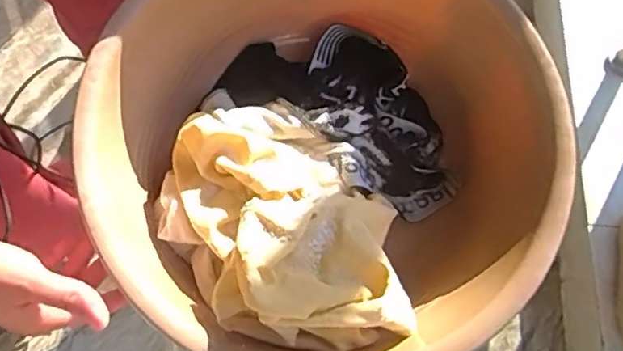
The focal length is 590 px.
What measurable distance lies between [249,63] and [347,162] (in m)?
0.142

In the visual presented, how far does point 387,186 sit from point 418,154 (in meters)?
0.043

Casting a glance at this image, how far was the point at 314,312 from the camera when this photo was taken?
0.385m

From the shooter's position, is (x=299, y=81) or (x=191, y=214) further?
(x=299, y=81)

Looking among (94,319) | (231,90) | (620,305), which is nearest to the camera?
(94,319)

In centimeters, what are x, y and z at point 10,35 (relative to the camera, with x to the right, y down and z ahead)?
(-69.0, -32.0, 130.7)

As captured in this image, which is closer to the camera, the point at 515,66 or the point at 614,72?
the point at 515,66

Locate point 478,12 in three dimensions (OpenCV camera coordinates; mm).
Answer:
(136, -133, 481)

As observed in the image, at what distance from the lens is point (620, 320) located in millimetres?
969

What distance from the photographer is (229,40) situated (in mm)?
559

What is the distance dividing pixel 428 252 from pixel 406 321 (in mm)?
209

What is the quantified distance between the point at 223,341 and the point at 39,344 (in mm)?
819

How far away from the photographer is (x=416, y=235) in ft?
2.079

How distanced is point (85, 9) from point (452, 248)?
1.623 ft

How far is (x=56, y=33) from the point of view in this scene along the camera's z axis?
132.8 cm

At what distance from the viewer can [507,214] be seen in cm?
57.4

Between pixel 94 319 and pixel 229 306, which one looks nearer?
pixel 94 319

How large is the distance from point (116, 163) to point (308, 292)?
184 millimetres

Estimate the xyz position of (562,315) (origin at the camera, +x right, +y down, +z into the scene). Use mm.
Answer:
(443, 245, 1078)

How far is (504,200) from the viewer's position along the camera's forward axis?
0.572 meters

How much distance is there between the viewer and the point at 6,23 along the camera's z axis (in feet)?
4.336

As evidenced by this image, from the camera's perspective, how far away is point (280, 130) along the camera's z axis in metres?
0.490

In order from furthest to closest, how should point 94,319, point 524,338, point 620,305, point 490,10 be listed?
point 524,338 → point 620,305 → point 490,10 → point 94,319
